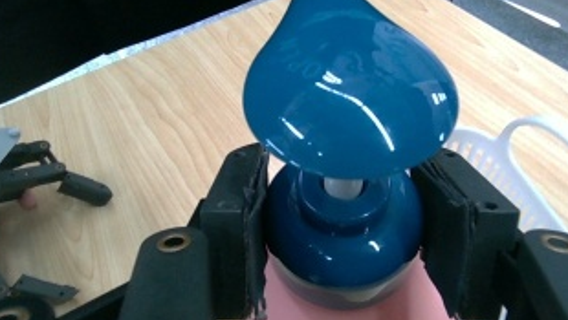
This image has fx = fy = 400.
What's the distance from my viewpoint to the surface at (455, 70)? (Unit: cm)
42.9

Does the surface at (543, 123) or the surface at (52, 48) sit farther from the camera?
surface at (52, 48)

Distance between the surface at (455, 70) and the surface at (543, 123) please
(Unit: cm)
24.9

